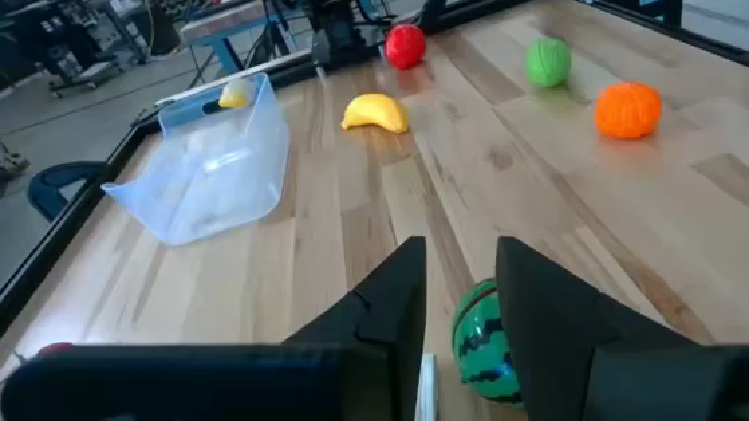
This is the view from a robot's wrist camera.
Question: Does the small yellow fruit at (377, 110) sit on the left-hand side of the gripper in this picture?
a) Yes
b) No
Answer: a) Yes

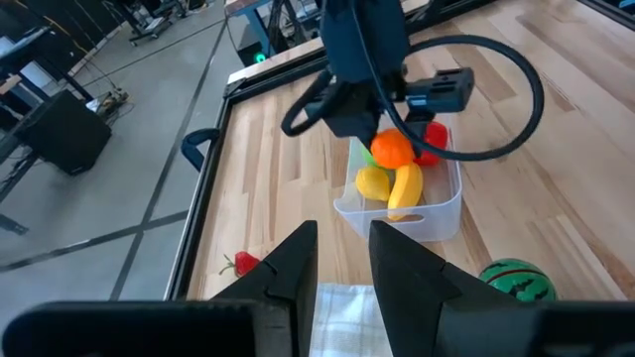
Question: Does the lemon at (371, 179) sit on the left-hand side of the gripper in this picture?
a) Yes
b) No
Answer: b) No

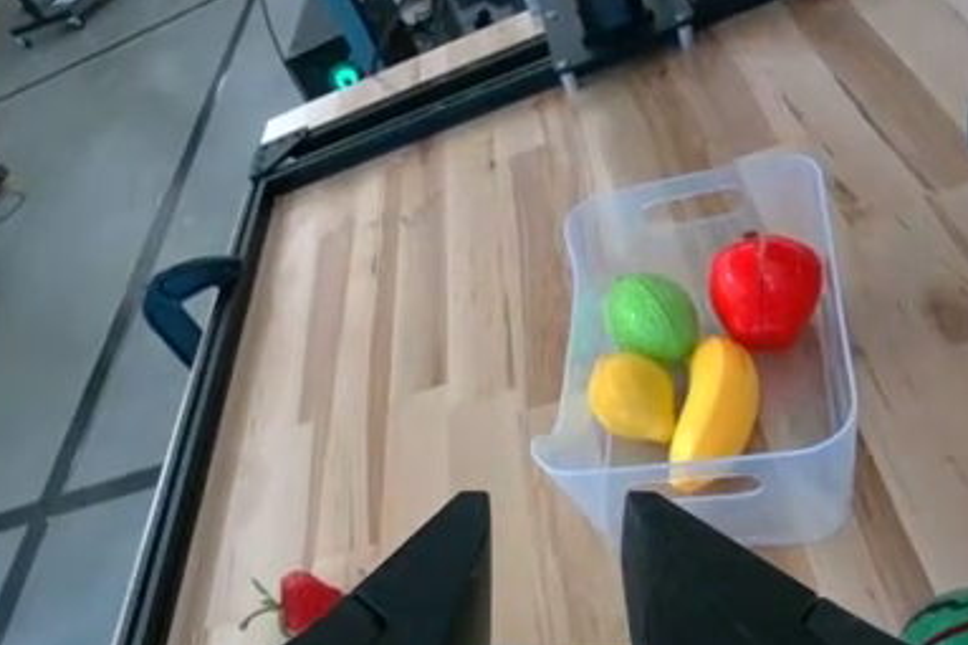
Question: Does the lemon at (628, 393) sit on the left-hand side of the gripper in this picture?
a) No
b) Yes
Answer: a) No

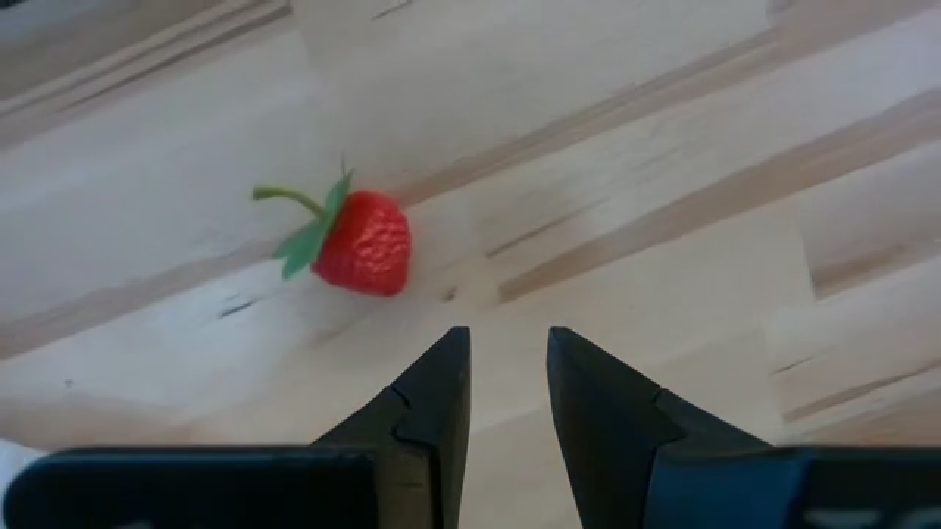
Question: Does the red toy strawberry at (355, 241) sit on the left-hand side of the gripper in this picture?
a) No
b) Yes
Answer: b) Yes

